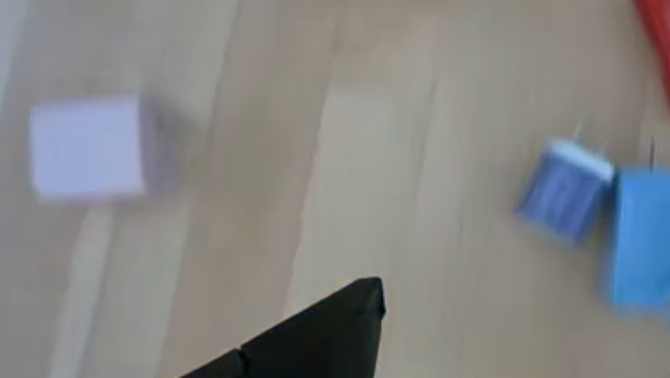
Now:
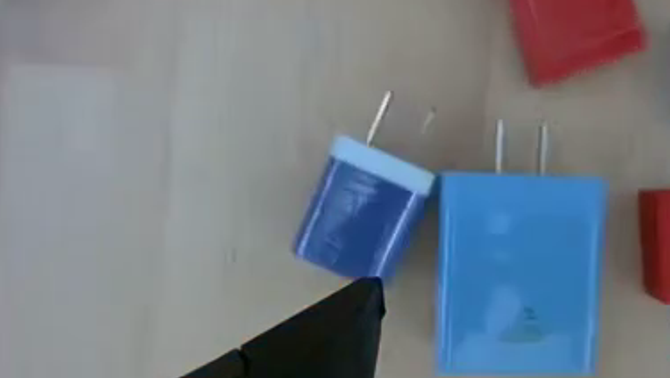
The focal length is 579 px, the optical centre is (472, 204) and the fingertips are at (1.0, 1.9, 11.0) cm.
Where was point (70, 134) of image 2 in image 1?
[363, 131]
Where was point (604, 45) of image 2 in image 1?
out of view
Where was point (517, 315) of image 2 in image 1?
[669, 271]
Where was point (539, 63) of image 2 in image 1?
out of view
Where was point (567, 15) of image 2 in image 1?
out of view
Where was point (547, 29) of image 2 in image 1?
out of view
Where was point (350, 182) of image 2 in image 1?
[558, 169]
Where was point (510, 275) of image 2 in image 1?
[666, 242]
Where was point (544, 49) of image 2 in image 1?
out of view
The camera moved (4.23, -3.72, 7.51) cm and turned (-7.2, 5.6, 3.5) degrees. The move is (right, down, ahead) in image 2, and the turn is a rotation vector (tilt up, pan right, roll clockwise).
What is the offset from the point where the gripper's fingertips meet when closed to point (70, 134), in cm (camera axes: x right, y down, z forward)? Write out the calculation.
In image 1: (363, 131)
Lens distortion: small
Without the rotation = (363, 131) rotated by (7.2, -5.6, -3.5) degrees = (293, 62)
Disparity in x = 293 - 70 = 223 px
Pixels from centre = 293 - 472 = -179 px
Depth = (focal length · move right - pixels from centre · move ahead) / disparity = (579 · 4.23 - (-179) · 7.51) / 223 = (2449.17 - (-1344.29)) / 223 = 3793.46 / 223 = 17.0 cm
Right of the camera ≈ -12.0 cm
Down from the camera ≈ -2.1 cm
Offset = (right, down, depth) - fingertips = (-12.0, -2.1, 17.0) - (1.0, 1.9, 11.0) = (-13.0, -4.0, 6.0) cm
Is that point where the fingertips would close? no
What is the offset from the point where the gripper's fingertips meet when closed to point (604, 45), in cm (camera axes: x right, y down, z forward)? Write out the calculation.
In image 1: out of view, so can't triangulate
Depth ≈ 16.8 cm
Right of the camera = (x - centre x) · depth / focal length = (604 - 472) · 16.8 / 579 = 3.8 cm
Down from the camera = (y - centre y) · depth / focal length = (45 - 204) · 16.8 / 579 = -4.6 cm
Offset = (right, down, depth) - fingertips = (3.8, -4.6, 16.8) - (1.0, 1.9, 11.0) = (2.8, -6.5, 5.8) cm
Is that point where the fingertips would close? no
